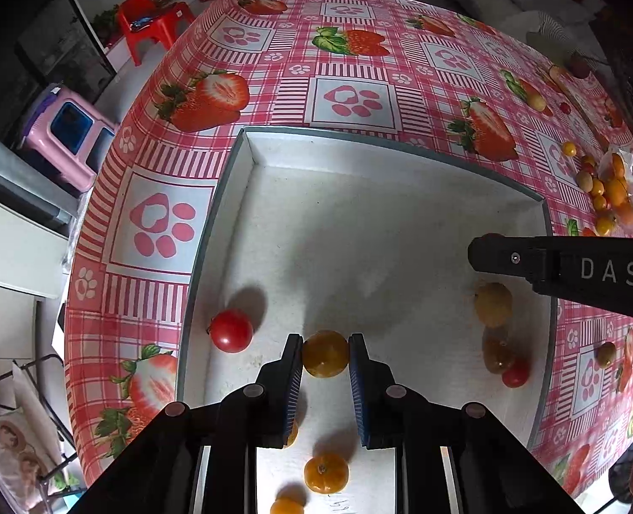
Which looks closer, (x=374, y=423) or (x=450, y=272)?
(x=374, y=423)

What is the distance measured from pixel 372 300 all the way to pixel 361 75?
0.667 ft

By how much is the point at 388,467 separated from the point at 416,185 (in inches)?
7.12

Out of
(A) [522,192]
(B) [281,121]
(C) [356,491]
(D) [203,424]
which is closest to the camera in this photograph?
(D) [203,424]

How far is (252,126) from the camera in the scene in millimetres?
132

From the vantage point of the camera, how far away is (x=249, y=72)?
198 millimetres

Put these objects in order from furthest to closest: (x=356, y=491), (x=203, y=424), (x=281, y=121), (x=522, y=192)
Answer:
(x=281, y=121), (x=522, y=192), (x=356, y=491), (x=203, y=424)

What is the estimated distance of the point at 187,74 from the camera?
166mm

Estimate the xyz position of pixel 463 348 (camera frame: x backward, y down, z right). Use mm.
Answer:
(-133, 55, 90)

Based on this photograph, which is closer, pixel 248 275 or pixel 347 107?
pixel 248 275

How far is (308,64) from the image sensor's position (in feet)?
0.66

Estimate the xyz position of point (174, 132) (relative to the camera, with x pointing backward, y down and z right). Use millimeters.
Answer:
(-160, -96, -108)

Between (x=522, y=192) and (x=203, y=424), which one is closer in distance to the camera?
(x=203, y=424)

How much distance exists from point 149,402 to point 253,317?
0.302 ft

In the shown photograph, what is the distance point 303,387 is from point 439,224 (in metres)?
0.13

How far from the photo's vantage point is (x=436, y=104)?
0.624 feet

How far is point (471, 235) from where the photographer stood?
0.15m

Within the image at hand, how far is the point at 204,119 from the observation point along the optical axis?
0.571ft

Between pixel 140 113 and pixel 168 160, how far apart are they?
1.71 inches

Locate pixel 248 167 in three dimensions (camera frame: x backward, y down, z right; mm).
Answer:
(-157, -58, -44)

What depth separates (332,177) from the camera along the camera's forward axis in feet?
0.53

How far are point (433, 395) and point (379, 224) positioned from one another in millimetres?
109

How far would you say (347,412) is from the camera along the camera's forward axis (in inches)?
4.88
